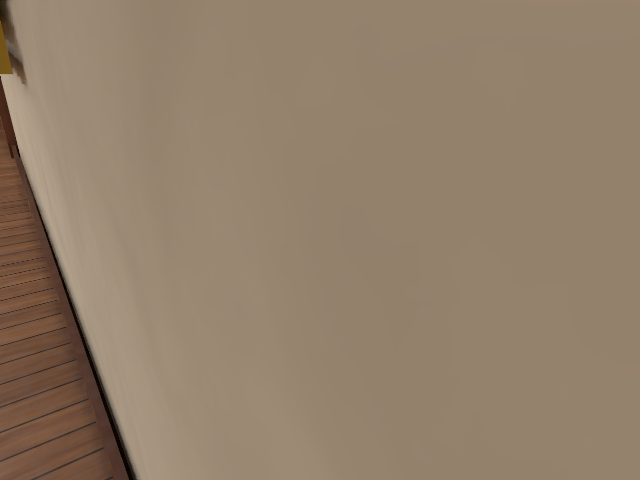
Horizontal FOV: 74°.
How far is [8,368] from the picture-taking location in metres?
1.65

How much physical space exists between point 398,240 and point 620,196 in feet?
0.22

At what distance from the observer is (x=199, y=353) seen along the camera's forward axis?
378 millimetres

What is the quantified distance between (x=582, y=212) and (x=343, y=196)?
0.278ft

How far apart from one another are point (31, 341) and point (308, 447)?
6.558ft

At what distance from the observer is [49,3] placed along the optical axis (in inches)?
24.99

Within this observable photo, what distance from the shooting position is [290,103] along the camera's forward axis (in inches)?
7.00

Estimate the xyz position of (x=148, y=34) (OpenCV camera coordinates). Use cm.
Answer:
(-12.3, -14.8, 30.4)

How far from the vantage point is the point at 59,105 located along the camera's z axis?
0.80 m

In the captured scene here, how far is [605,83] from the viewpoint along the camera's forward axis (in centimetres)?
8.6

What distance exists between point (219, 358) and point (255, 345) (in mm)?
81

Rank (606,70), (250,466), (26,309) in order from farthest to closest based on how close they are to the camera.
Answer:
(26,309), (250,466), (606,70)

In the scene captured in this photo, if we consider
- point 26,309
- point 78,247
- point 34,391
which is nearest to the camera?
point 78,247

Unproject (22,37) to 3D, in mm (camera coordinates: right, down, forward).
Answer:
(-786, -535, 1118)

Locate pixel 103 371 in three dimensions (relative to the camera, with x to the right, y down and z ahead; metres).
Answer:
(-0.689, 0.418, 1.346)

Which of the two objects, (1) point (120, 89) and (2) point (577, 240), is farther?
(1) point (120, 89)

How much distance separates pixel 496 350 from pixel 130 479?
4.955ft

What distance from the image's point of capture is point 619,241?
3.53 inches

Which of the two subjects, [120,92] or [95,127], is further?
[95,127]

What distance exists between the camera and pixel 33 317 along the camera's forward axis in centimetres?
192.9

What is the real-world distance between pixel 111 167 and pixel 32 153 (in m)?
1.88

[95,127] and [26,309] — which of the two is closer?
[95,127]

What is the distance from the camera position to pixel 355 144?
0.493 ft
